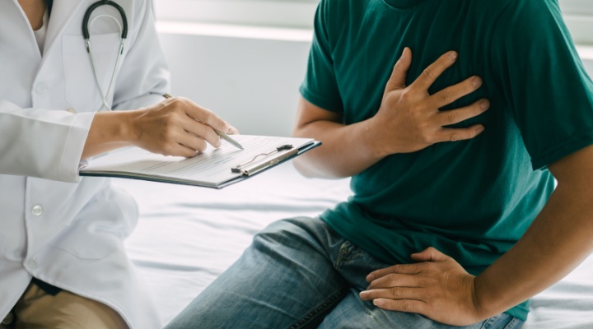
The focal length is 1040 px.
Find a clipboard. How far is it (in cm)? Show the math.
Location: (201, 164)
Endpoints: (79, 173), (319, 143)
Span in the image = √((319 - 79)² + (173 - 143)²) = 242 px
Actual span ≈ 32.7 cm
Distance = focal length × actual span / span in the image = 1040 × 32.7 / 242 = 140.5 cm
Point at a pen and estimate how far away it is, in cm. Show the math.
Location: (217, 132)
Endpoints: (163, 94), (242, 149)
Span in the image = √((242 - 163)² + (149 - 94)²) = 96 px
Actual span ≈ 13.6 cm
Distance = focal length × actual span / span in the image = 1040 × 13.6 / 96 = 147.3 cm
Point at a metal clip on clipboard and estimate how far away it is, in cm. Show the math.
Location: (265, 161)
Endpoints: (233, 172), (296, 148)
Span in the image = √((296 - 233)² + (172 - 148)²) = 67 px
Actual span ≈ 8.9 cm
Distance = focal length × actual span / span in the image = 1040 × 8.9 / 67 = 138.1 cm
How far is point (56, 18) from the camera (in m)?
1.55
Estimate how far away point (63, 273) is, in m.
1.55
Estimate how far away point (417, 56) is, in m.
1.50
